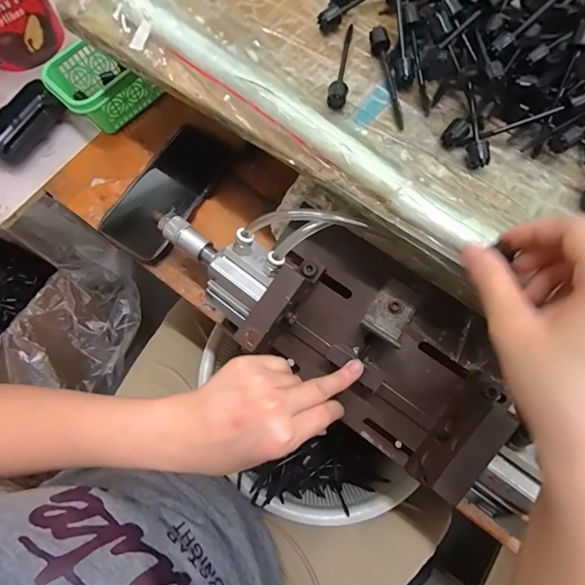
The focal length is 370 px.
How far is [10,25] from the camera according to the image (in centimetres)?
42.7

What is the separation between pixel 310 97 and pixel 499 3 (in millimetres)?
149

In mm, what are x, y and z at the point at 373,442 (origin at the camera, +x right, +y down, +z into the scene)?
(72, 134, 328)

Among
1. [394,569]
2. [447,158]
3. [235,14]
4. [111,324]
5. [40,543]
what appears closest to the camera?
[40,543]

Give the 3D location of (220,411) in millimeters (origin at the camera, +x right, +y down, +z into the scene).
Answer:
(-47, 79, 241)

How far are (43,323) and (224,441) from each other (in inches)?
23.45

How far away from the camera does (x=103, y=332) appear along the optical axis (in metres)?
0.68

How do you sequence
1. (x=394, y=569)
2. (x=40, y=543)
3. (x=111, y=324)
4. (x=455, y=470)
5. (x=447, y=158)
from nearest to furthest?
(x=40, y=543) → (x=455, y=470) → (x=447, y=158) → (x=394, y=569) → (x=111, y=324)

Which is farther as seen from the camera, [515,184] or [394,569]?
[394,569]

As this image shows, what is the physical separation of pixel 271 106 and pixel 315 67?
64 millimetres

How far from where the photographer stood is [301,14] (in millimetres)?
317

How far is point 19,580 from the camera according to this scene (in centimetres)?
18.1

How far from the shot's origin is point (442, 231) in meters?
0.24

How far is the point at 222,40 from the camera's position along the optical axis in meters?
0.30

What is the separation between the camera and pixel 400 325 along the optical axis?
0.32 meters

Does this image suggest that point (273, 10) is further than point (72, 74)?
No

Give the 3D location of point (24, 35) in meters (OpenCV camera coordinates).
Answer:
(-0.323, -0.309, 0.441)

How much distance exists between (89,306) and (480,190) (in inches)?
27.00

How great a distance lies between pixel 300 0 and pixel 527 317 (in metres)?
0.32

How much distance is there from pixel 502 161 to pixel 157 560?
14.26 inches

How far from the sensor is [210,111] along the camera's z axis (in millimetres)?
296

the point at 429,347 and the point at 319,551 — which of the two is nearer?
the point at 429,347

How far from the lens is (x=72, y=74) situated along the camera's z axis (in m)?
0.43
